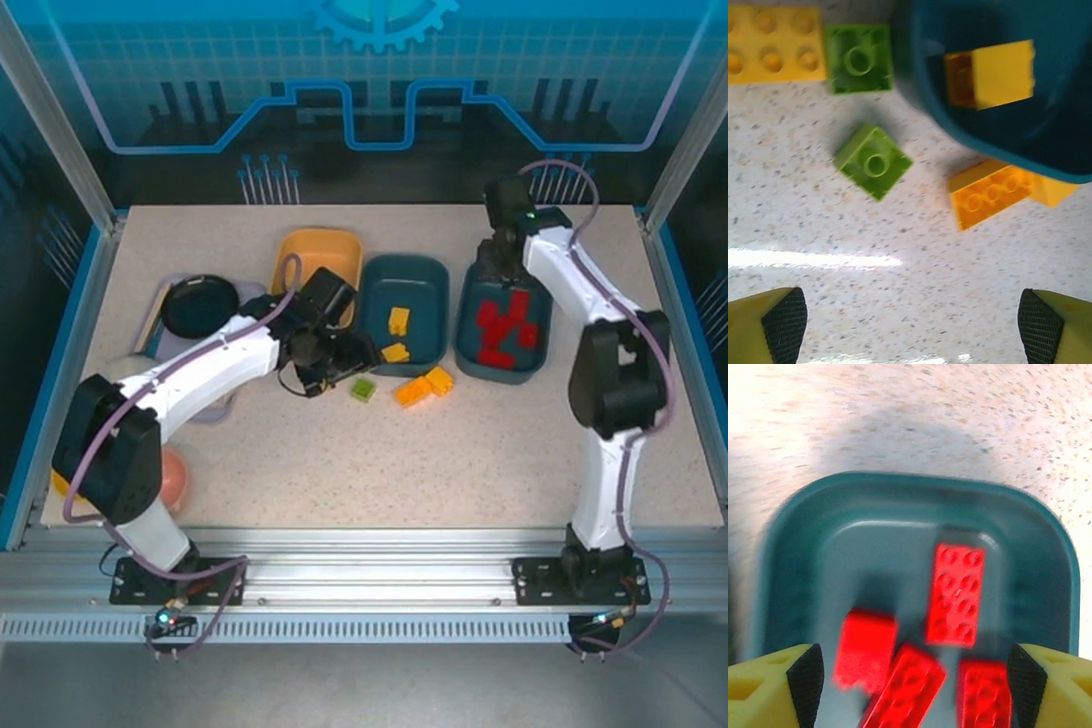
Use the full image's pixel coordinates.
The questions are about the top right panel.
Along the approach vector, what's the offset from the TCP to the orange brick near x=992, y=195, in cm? around 12.3 centimetres
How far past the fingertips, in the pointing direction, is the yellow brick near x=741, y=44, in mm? around 77 millimetres
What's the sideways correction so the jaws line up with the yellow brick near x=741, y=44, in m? left by 0.074 metres
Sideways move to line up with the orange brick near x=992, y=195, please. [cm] right by 5.5 centimetres
